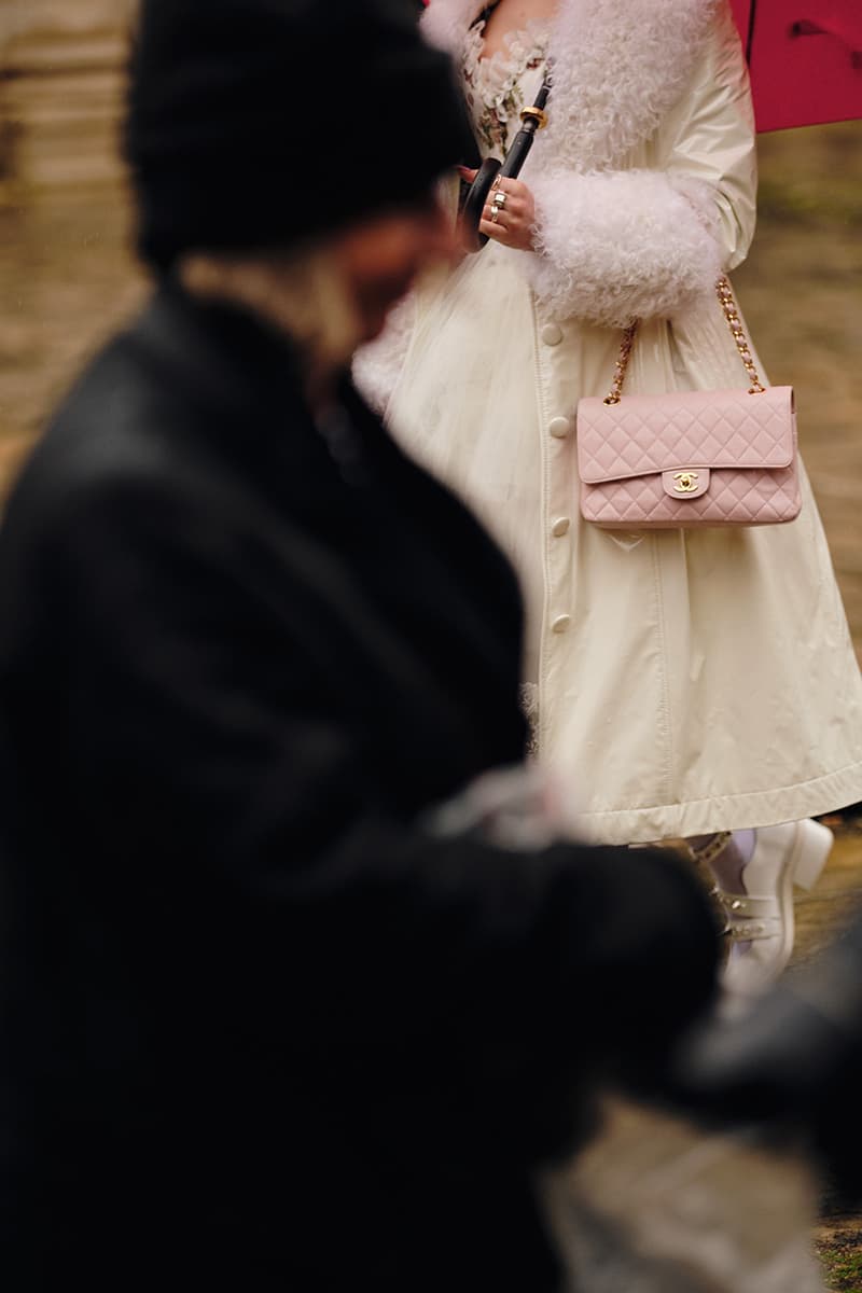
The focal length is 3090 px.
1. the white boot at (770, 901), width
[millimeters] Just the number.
92
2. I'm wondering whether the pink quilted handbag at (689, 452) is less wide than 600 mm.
yep
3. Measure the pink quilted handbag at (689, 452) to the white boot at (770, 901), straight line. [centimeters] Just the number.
59
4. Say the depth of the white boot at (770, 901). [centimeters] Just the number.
368
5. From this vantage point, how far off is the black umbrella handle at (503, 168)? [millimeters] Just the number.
3413
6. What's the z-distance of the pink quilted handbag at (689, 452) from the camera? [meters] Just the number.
3.42
